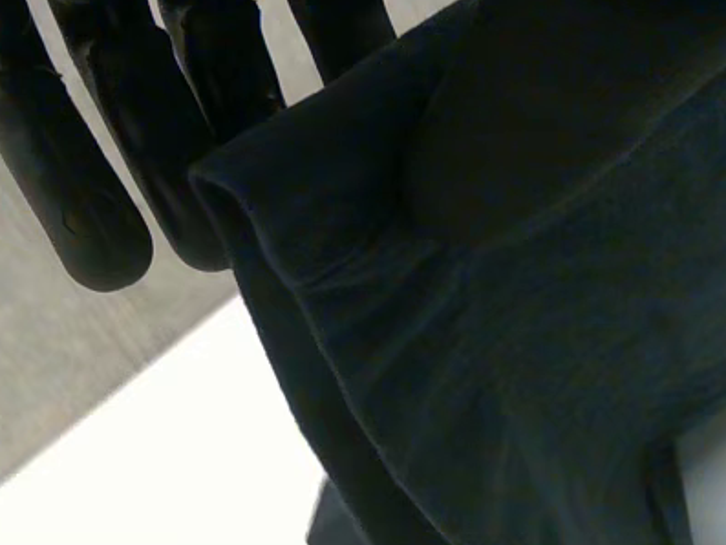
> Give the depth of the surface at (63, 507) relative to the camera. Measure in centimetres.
61.8 cm
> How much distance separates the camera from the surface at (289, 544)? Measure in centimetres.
45.6 cm
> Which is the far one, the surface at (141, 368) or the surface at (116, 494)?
The surface at (141, 368)
